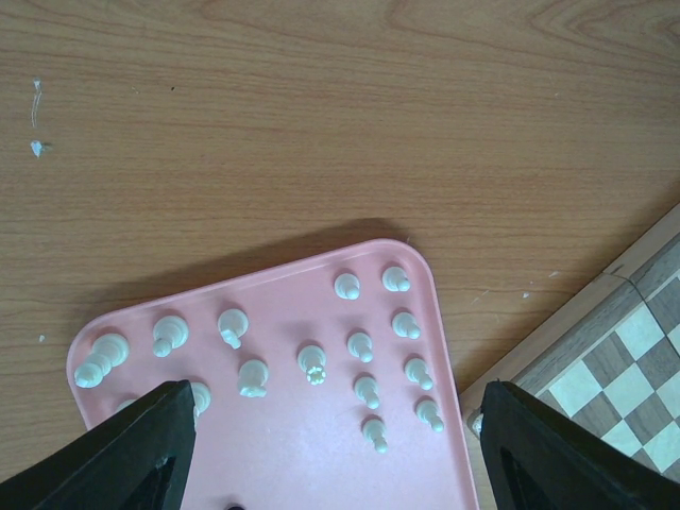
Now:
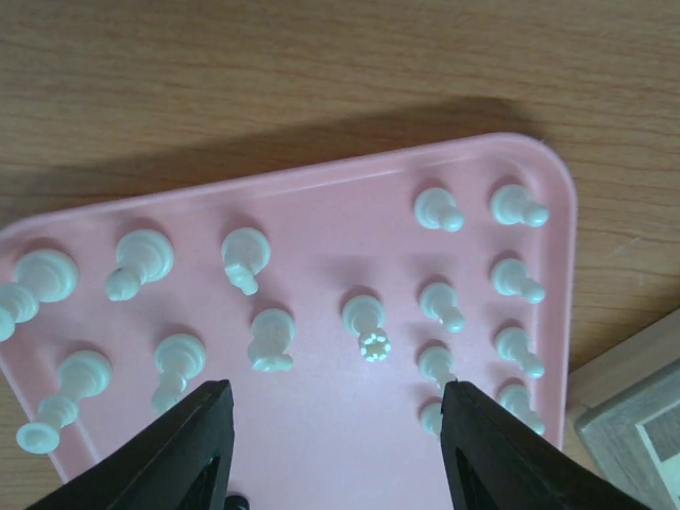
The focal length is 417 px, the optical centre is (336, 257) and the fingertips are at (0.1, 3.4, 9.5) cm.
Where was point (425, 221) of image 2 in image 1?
[340, 294]
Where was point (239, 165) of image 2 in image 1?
[226, 272]
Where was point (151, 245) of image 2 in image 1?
[175, 325]
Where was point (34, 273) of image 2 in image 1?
[105, 348]
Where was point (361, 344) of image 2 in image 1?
[307, 374]
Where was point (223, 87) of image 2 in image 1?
[214, 229]
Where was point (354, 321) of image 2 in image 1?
[304, 362]
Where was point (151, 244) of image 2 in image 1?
[175, 324]
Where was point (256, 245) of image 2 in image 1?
[239, 319]
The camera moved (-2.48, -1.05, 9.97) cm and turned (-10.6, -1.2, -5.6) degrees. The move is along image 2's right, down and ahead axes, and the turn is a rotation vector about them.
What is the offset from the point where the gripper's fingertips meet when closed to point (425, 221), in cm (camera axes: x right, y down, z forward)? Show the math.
In image 1: (340, 294)
Lens distortion: small
With the camera's turn undone = (340, 294) rotated by (10.6, 1.2, 5.6) degrees = (349, 217)
Disparity in x = 349 - 425 = -76 px
Pixels from centre = 349 - 336 = 13 px
Depth = (focal length · move right - pixels from centre · move ahead) / disparity = (417 · (-2.48) - 13 · 9.97) / (-76) = (-1034.16 - 129.61) / (-76) = -1163.77 / (-76) = 15.3 cm
Right of the camera = (x - centre x) · depth / focal length = (425 - 336) · 15.3 / 417 = 3.3 cm
Down from the camera = (y - centre y) · depth / focal length = (221 - 257) · 15.3 / 417 = -1.3 cm
From the fingertips = (right, down, depth) - fingertips = (3.3, -1.3, 15.3) - (0.1, 3.4, 9.5) = (3.2, -4.7, 5.8) cm
Between the fingers? no
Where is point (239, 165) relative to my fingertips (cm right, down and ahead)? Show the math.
In image 1: (226, 272)
Lens distortion: small
With the camera's turn undone = (226, 272) rotated by (10.6, 1.2, 5.6) degrees = (237, 184)
Disparity in y = 184 - 165 = 19 px
Pixels from centre = 184 - 257 = -73 px
Depth = (focal length · move down - pixels from centre · move ahead) / disparity = (417 · (-1.05) - (-73) · 9.97) / 19 = (-437.85 - (-727.81)) / 19 = 289.96 / 19 = 15.3 cm
Right of the camera = (x - centre x) · depth / focal length = (239 - 336) · 15.3 / 417 = -3.6 cm
Down from the camera = (y - centre y) · depth / focal length = (165 - 257) · 15.3 / 417 = -3.4 cm
From the fingertips = (right, down, depth) - fingertips = (-3.6, -3.4, 15.3) - (0.1, 3.4, 9.5) = (-3.7, -6.8, 5.8) cm
Between the fingers? no
